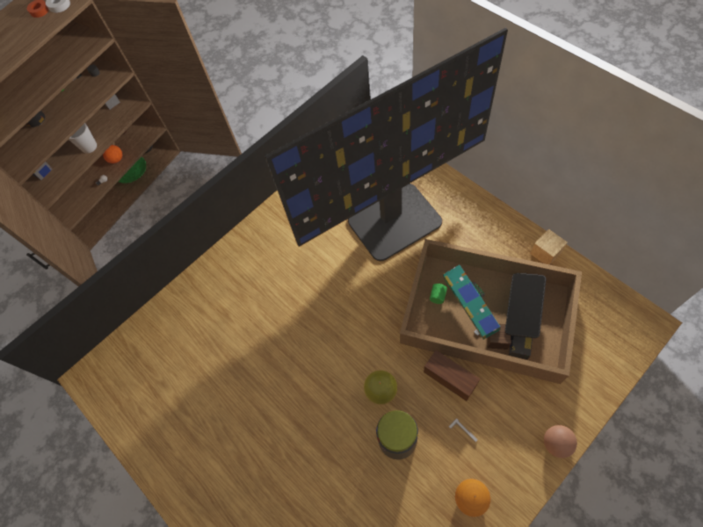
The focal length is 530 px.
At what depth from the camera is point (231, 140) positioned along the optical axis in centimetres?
230.2

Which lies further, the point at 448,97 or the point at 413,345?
the point at 413,345

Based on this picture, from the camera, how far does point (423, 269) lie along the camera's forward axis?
1.39 m

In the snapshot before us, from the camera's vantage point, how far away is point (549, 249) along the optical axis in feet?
4.35

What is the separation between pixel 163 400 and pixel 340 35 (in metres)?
2.09

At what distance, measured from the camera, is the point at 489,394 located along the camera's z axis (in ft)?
4.05

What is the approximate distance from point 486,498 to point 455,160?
3.897ft

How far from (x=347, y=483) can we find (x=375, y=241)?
0.61 metres

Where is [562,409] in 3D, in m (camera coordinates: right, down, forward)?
(0.477, 0.330, 1.206)

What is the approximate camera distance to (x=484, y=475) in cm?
115.8

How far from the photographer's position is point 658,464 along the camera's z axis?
1.70 metres

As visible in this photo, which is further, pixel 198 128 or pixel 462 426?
pixel 198 128

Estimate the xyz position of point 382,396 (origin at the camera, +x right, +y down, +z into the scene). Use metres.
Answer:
(0.070, 0.297, 1.192)

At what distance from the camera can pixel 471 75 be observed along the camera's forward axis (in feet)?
3.69

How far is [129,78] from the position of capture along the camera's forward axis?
2024 millimetres

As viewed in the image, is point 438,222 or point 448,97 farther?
point 438,222

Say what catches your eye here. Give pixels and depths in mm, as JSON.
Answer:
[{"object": "block", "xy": [548, 248], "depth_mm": 1327}, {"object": "jar", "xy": [397, 435], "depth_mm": 1092}, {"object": "box", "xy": [471, 302], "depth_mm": 1251}, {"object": "phone", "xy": [525, 306], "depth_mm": 1252}]

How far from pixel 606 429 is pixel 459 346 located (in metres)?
0.89
